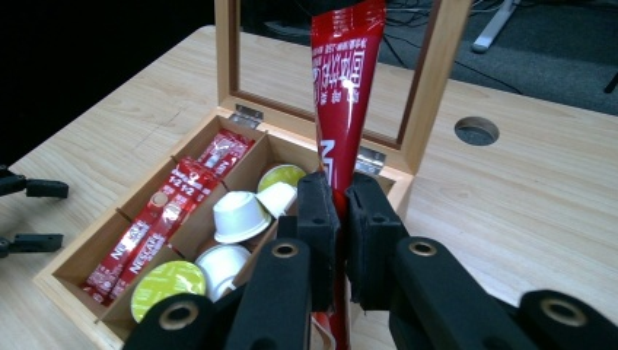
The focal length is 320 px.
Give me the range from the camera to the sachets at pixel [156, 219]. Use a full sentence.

The depth of the sachets at pixel [156, 219] is 0.291m.

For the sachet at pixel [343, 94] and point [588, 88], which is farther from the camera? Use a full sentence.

Of the sachet at pixel [343, 94] and point [588, 88], the more remote from the camera is point [588, 88].

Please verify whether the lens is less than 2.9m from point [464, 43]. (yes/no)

Yes.

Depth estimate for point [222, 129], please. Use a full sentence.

The estimated depth of point [222, 129] from the camera is 0.358m.

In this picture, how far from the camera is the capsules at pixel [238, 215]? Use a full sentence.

The capsules at pixel [238, 215] lies at roughly 0.269m from the camera.

